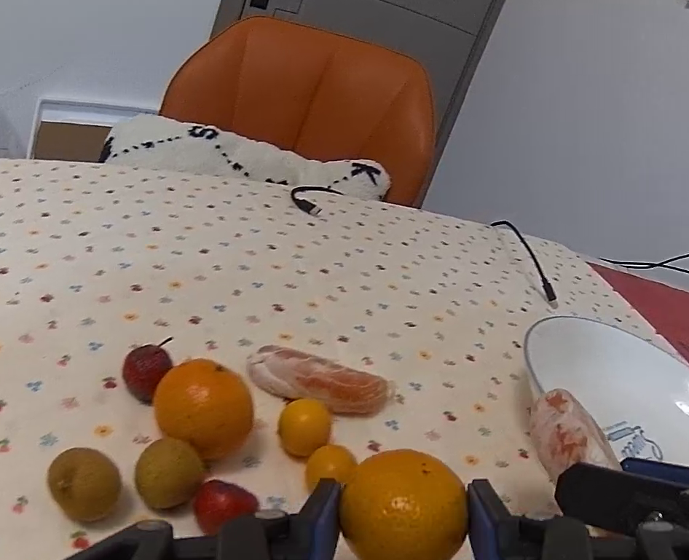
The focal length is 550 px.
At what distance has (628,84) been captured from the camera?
3.755ft

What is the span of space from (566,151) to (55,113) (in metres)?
1.463

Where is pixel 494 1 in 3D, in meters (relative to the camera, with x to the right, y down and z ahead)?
(0.481, -0.985, 1.648)

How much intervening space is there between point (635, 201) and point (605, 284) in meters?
0.658

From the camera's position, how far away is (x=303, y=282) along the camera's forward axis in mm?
372

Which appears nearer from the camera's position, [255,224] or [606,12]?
[255,224]

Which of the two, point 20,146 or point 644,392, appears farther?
point 20,146

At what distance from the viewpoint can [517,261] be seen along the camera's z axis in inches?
21.53

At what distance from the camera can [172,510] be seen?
0.599 ft

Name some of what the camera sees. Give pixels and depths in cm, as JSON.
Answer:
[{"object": "orange chair", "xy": [304, 88], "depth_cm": 93.3}, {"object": "white cushion", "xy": [239, 156], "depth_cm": 84.1}]

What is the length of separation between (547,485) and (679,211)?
989 mm

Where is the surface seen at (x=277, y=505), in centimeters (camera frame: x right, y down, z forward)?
(-2.8, 8.8, 20.0)

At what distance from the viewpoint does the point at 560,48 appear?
138.0cm

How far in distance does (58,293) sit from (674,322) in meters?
0.650

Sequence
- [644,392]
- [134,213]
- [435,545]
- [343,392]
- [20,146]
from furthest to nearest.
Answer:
[20,146]
[134,213]
[644,392]
[343,392]
[435,545]

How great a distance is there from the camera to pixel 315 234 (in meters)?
0.455

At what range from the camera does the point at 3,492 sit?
0.535 ft

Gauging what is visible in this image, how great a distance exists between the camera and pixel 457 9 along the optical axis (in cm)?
164.2
